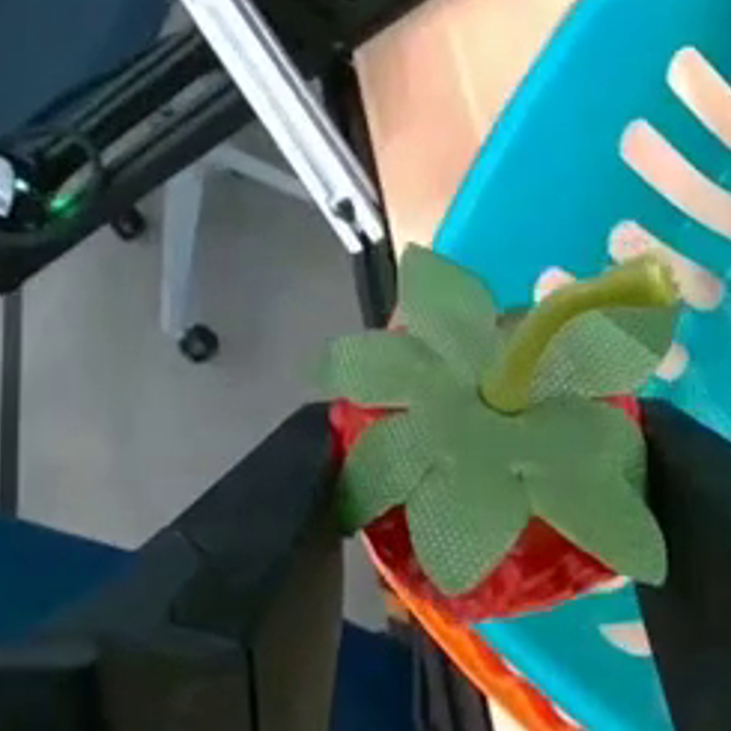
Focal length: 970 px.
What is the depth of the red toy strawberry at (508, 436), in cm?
9.5
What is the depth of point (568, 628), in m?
0.24
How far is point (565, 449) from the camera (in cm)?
9.1
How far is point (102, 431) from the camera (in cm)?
195.3
